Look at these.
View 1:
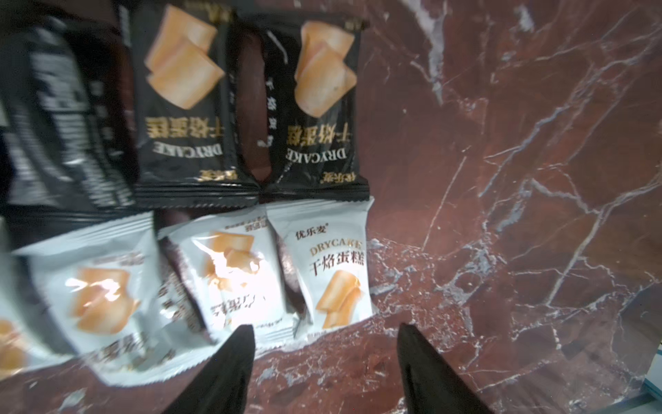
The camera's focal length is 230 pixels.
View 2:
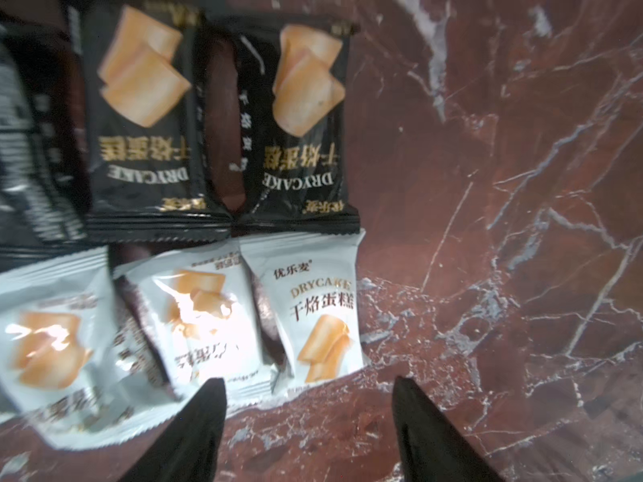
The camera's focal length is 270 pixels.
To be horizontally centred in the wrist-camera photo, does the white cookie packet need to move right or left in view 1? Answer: right
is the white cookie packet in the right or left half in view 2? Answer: left
